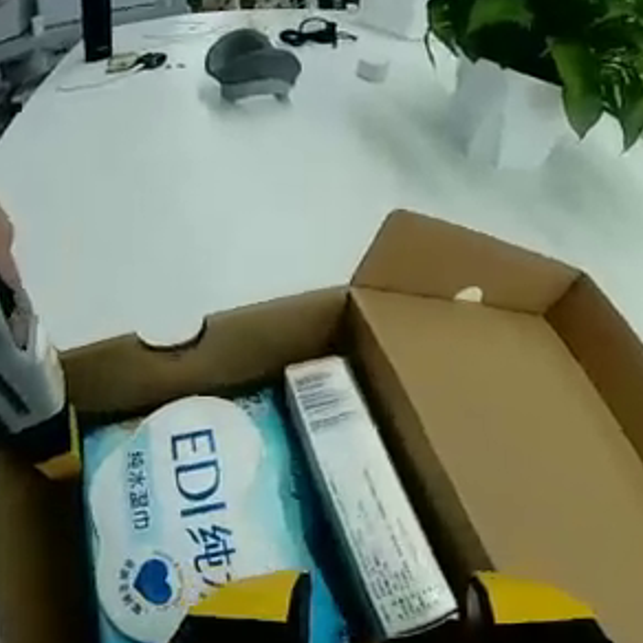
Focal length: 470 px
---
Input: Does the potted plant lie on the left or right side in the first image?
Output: Right
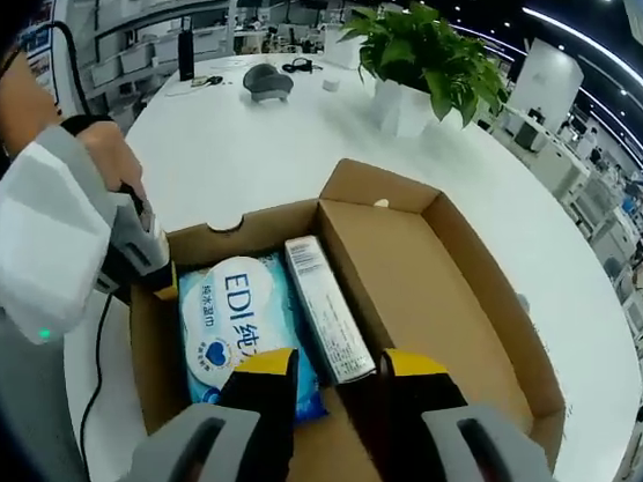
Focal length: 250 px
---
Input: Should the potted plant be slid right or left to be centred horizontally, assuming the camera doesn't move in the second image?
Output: Left
